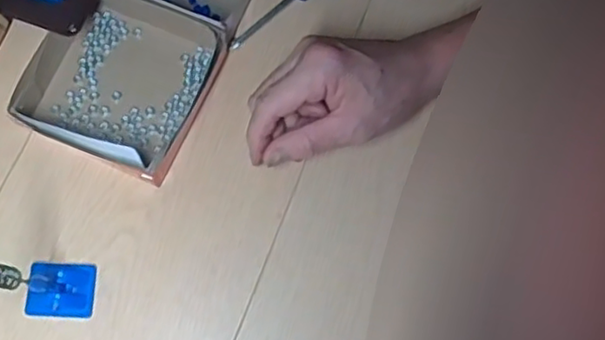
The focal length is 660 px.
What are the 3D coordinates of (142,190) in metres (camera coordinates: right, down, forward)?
(-0.114, 0.014, 0.459)

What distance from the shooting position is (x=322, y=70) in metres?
0.415

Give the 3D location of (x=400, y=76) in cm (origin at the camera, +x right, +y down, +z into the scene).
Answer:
(6.2, -6.2, 43.8)

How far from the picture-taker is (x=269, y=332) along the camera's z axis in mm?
443

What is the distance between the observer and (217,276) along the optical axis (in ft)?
1.476

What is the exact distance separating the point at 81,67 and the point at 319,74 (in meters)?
0.191

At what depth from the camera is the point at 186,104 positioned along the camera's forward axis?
48.0cm

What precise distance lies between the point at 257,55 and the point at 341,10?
0.076 m

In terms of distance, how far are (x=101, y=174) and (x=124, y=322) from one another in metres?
0.103

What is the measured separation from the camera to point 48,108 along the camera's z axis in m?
0.470

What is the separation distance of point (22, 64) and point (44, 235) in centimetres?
12.4

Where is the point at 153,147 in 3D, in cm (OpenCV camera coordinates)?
(-10.9, -1.6, 46.9)

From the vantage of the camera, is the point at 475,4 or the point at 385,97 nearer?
the point at 385,97

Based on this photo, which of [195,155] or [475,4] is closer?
[195,155]

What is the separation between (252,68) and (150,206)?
0.127m

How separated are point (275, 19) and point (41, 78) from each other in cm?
18.2

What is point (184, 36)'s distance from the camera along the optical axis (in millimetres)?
496

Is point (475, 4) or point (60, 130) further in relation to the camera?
point (475, 4)

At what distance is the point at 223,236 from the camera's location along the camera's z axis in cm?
45.8

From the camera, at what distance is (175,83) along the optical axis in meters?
0.487

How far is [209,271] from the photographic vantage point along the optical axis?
450mm
